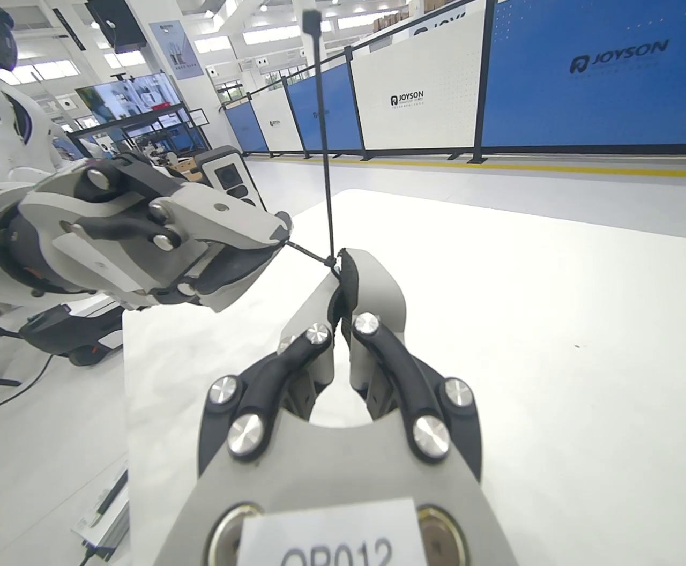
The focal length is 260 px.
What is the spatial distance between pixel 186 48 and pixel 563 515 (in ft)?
19.357

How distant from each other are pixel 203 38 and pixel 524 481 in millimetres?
6410

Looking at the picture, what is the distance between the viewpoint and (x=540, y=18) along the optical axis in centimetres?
148.5

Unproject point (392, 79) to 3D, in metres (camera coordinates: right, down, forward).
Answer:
(0.438, -1.827, 2.305)

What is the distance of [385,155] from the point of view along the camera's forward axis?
2855mm

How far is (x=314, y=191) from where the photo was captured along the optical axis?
2.593 metres

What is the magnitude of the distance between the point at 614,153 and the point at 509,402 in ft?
7.642

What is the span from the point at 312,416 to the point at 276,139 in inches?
185.93

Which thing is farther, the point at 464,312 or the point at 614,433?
the point at 464,312

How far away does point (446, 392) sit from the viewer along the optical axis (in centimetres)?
7.0

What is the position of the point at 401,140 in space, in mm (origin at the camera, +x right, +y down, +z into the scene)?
(594, -1398, 2597)

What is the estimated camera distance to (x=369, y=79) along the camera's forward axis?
245.8 centimetres

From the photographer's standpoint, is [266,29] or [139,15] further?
[266,29]

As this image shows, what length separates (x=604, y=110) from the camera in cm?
152.0

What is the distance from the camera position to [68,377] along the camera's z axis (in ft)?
4.358

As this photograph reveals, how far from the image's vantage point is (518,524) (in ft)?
0.481

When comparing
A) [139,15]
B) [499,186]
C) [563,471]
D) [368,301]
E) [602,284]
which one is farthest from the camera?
[139,15]
